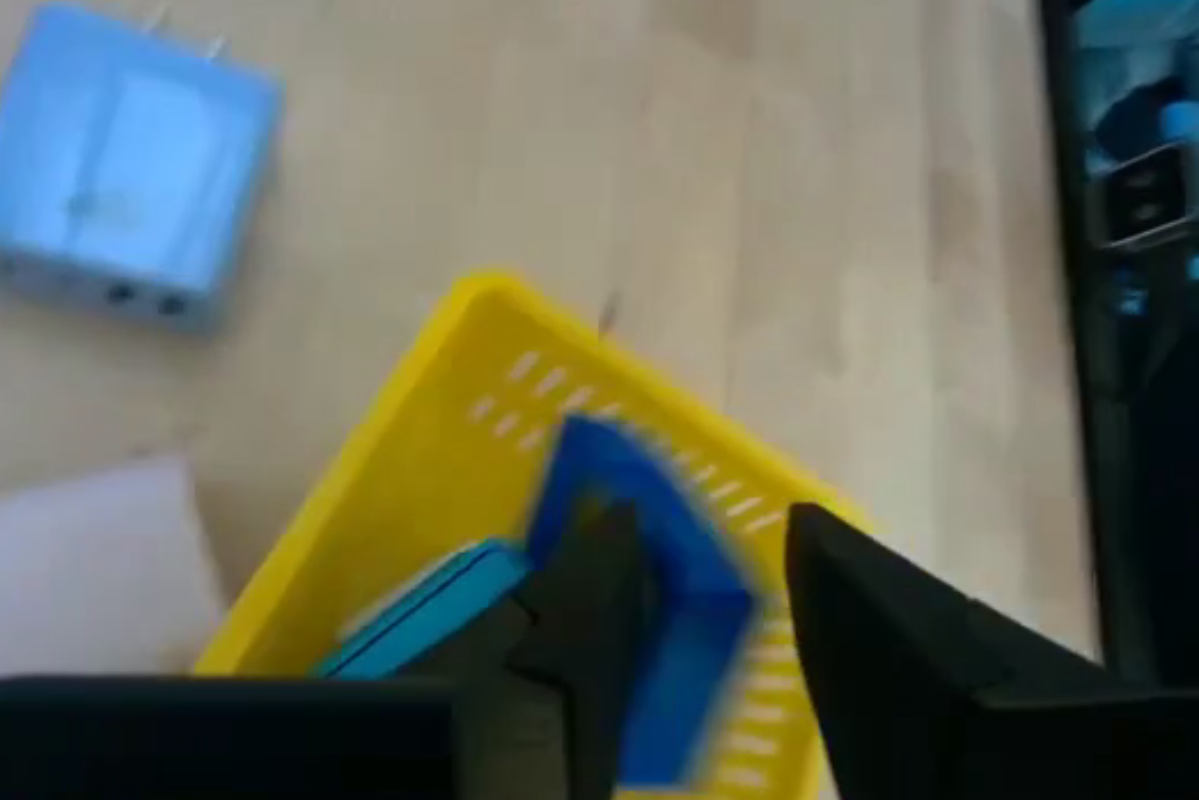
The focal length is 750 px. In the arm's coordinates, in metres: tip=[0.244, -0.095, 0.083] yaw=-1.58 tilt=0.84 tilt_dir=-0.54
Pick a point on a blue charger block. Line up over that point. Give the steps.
Blue charger block: pixel (97, 216)
Spot straight below the gripper: (502, 590)
Error right in the image ≈ -0.095 m
Error up in the image ≈ 0.065 m
Image right, in the arm's axes = (cos(yaw), sin(yaw)) = (cos(-1.58), sin(-1.58)) = (-0.009, -1.000)
Image up, in the arm's axes = (-sin(yaw), cos(yaw)) = (1.000, -0.009)
Move = error right * image right + error up * image up = -0.095 * (-0.009, -1.000) + 0.065 * (1.000, -0.009) = (0.066, 0.094) m
New position = tip + move = (0.244, -0.095) + (0.066, 0.094) = (0.310, -0.001) m
Distance to move = sqrt(0.066^2 + 0.094^2) = 0.115 m
Lined up before the move (within 0.02 m)? 0.115 >= 0.02, so no
